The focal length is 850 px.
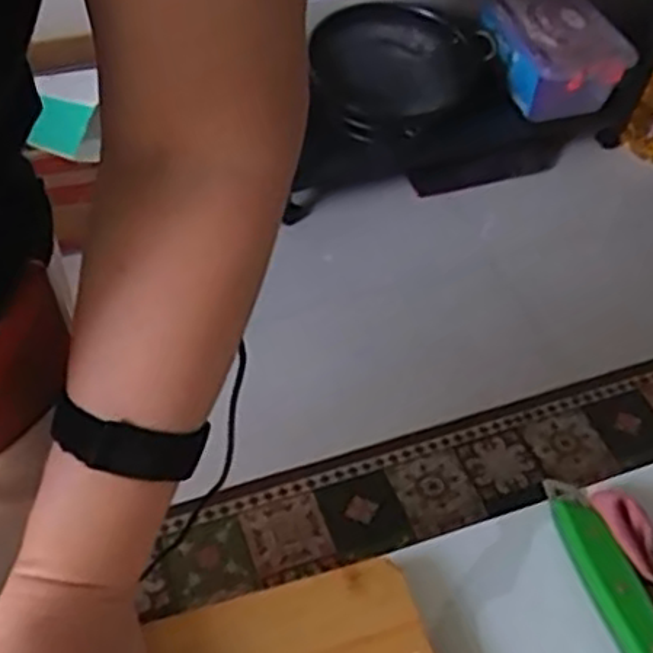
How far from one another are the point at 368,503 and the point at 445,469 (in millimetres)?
135

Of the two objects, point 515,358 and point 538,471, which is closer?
point 538,471

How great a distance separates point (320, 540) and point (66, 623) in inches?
37.78

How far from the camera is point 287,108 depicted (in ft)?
1.07

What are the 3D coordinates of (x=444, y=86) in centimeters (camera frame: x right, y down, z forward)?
(23.0, -47.0, 165.6)

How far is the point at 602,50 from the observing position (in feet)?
5.17

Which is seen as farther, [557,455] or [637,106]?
[637,106]

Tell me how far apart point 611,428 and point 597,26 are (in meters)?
0.74

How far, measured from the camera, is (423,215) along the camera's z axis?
1713mm

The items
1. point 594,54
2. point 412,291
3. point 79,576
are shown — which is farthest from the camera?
point 412,291

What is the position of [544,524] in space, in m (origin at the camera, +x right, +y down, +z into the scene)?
(0.121, 0.110, 0.497)

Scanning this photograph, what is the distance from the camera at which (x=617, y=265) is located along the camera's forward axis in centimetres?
170.7

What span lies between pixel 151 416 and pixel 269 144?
127 millimetres

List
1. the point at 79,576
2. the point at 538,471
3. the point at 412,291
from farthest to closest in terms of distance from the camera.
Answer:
the point at 412,291 > the point at 538,471 > the point at 79,576

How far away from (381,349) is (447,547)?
1.26 meters

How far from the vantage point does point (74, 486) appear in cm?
37.3

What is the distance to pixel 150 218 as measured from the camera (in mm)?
343

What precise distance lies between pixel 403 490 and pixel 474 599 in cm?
86.2

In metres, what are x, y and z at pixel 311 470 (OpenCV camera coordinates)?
(-0.024, 0.224, 1.359)

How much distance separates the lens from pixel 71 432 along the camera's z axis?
0.37 m

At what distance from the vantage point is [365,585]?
1.454 ft

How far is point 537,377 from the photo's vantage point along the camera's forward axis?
65.11 inches

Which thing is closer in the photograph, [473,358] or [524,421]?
[524,421]
